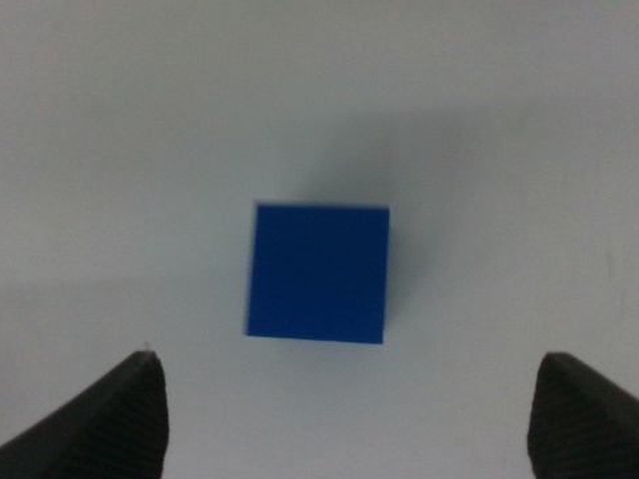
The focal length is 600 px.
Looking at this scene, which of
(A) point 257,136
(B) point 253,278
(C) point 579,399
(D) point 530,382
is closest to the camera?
(C) point 579,399

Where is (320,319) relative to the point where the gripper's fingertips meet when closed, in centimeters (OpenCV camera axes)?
(-0.4, -0.4, 9.5)

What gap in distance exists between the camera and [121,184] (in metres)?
0.279

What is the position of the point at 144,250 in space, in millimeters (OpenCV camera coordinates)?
(-80, 5, 274)

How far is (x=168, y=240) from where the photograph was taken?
27.4 cm

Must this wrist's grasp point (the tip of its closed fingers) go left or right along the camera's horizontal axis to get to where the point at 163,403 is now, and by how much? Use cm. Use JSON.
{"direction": "left", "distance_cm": 3.5}

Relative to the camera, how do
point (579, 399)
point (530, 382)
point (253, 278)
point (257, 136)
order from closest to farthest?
point (579, 399) → point (253, 278) → point (530, 382) → point (257, 136)

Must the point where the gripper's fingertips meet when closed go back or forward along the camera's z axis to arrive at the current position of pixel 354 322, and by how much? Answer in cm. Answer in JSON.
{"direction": "forward", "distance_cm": 9.4}

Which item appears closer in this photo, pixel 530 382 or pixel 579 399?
pixel 579 399

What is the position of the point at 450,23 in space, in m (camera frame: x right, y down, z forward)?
(0.060, -0.099, 0.277)

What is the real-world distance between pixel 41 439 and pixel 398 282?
196mm

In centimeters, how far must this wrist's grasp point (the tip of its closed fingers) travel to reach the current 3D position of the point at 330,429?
14.9

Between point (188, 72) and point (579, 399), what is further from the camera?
point (188, 72)

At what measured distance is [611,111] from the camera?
0.871 feet

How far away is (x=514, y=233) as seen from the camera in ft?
0.861

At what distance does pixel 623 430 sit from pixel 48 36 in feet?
0.980

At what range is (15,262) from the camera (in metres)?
0.278

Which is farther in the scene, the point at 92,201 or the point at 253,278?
the point at 92,201

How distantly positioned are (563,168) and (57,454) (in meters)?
0.240

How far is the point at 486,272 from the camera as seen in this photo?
0.858 ft

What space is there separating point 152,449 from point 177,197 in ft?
0.589

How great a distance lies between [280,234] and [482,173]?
0.334 ft

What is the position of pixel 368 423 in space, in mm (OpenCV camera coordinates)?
(21, 79, 258)

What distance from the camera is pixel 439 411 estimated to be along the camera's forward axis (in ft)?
0.842

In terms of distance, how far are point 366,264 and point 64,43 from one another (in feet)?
0.628

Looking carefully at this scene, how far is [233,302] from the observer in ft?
0.881

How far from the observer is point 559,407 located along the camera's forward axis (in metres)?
0.106
